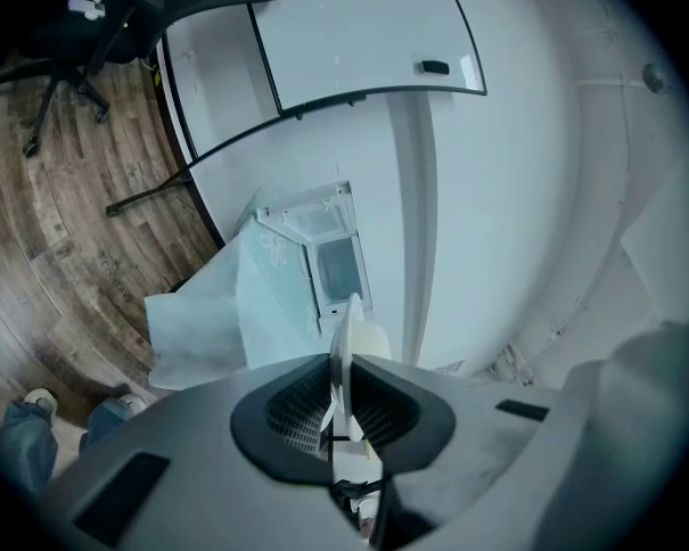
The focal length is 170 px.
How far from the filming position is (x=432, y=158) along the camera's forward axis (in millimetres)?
746

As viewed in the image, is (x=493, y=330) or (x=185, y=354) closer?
(x=185, y=354)

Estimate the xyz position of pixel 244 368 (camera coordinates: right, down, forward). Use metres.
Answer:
(-0.191, 0.181, 0.280)

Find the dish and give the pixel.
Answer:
(345,345)

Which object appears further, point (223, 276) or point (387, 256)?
point (387, 256)

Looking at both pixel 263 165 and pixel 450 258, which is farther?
pixel 450 258

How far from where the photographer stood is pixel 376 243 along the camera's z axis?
1141 millimetres

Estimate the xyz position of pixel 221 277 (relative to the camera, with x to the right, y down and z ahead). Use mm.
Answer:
(-255, 5, 310)

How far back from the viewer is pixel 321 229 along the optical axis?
619 mm

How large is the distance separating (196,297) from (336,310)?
21.78 inches

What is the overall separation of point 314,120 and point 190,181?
2.917 feet

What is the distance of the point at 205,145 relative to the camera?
674 mm

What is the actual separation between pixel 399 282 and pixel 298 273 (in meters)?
0.918

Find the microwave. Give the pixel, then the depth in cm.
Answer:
(333, 258), 78.2 cm

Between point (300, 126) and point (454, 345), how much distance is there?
241.7cm

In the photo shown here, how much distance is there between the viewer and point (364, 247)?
1.159 meters

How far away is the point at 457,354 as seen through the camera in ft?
6.147

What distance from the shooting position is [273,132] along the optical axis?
2.361ft

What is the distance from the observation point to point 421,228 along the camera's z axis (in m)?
1.088
